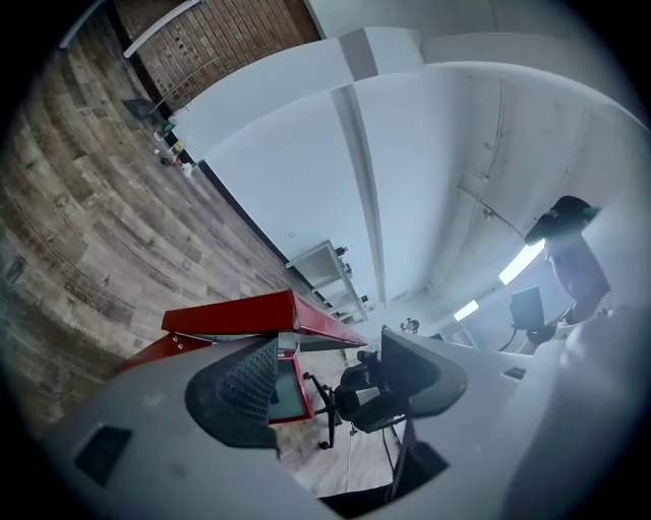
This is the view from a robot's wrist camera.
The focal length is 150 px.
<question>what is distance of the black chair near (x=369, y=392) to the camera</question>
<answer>83.5 centimetres</answer>
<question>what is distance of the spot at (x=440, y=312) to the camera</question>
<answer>417.3 centimetres</answer>
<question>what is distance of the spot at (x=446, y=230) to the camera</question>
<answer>268.5 centimetres</answer>
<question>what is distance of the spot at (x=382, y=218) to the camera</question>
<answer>199.2 centimetres</answer>
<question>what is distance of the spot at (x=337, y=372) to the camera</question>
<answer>197.1 centimetres</answer>
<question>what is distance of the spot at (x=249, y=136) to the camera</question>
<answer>100.1 centimetres</answer>
